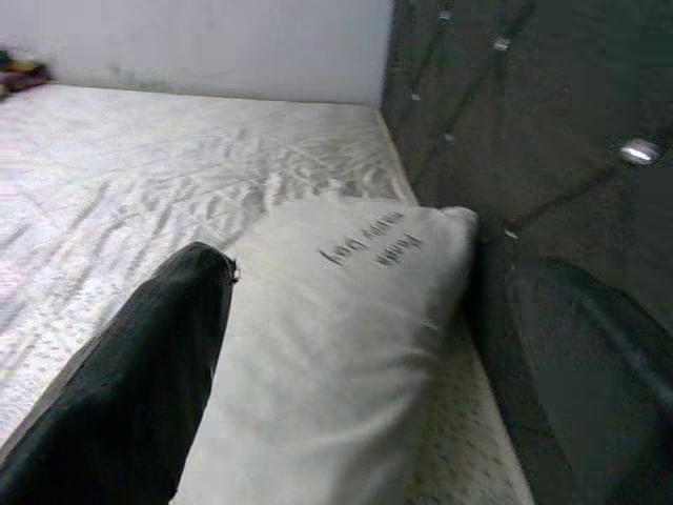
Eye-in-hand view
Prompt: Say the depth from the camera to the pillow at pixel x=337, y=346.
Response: In camera coordinates, the pillow at pixel x=337, y=346 has a depth of 374 mm.

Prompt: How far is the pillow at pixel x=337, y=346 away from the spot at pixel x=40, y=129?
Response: The actual distance between the pillow at pixel x=337, y=346 and the spot at pixel x=40, y=129 is close to 1050 mm.

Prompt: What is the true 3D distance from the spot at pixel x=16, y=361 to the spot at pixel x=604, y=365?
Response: The distance of the spot at pixel x=16, y=361 from the spot at pixel x=604, y=365 is about 636 mm.

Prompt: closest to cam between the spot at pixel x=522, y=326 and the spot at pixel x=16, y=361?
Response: Checking the spot at pixel x=522, y=326 against the spot at pixel x=16, y=361, the one with less depth is the spot at pixel x=522, y=326.

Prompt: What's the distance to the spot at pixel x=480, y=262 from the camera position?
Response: The camera's distance to the spot at pixel x=480, y=262 comes out to 580 mm.

